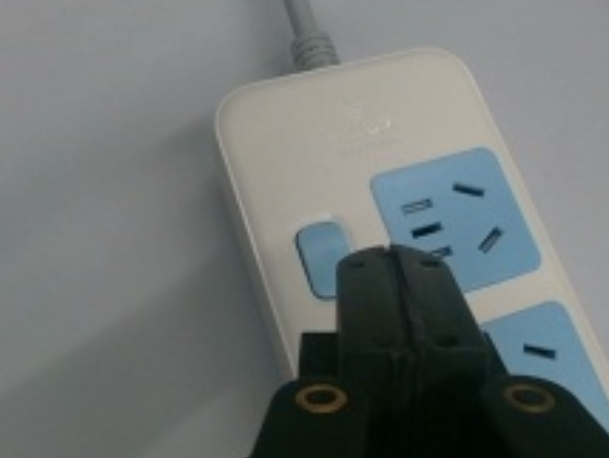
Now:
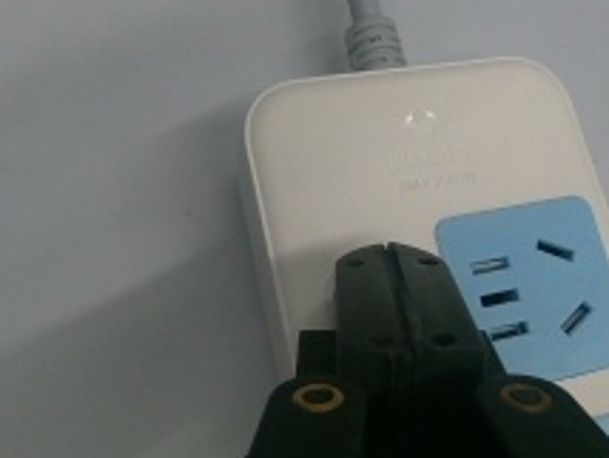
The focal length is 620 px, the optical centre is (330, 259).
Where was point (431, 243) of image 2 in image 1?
[367, 194]
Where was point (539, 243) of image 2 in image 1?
[455, 185]
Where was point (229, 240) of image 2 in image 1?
[216, 221]
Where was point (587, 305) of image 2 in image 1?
[499, 229]
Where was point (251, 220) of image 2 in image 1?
[229, 195]
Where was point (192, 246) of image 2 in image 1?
[187, 228]
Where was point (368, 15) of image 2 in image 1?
[307, 31]
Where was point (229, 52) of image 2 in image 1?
[202, 75]
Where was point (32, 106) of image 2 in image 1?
[50, 134]
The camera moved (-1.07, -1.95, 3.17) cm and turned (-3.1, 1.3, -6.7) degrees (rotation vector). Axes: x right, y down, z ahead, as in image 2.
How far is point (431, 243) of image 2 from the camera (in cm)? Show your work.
In image 1: (367, 194)
Lens distortion: small
With the camera's turn undone = (367, 194) rotated by (3.1, -1.3, 6.7) degrees = (362, 164)
Disparity in y = 164 - 243 = -79 px
Pixels from centre = 164 - 259 = -95 px
Depth = (focal length · move down - pixels from centre · move ahead) / disparity = (620 · (-1.95) - (-95) · 3.17) / (-79) = (-1209 - (-301.15)) / (-79) = -907.85 / (-79) = 11.5 cm
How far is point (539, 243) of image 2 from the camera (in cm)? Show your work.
In image 1: (455, 185)
Lens distortion: small
With the camera's turn undone = (455, 185) rotated by (3.1, -1.3, 6.7) degrees = (451, 166)
Disparity in x = 451 - 539 = -88 px
Pixels from centre = 451 - 330 = 121 px
Depth = (focal length · move right - pixels from centre · move ahead) / disparity = (620 · (-1.07) - 121 · 3.17) / (-88) = (-663.4 - 383.57) / (-88) = -1046.97 / (-88) = 11.9 cm
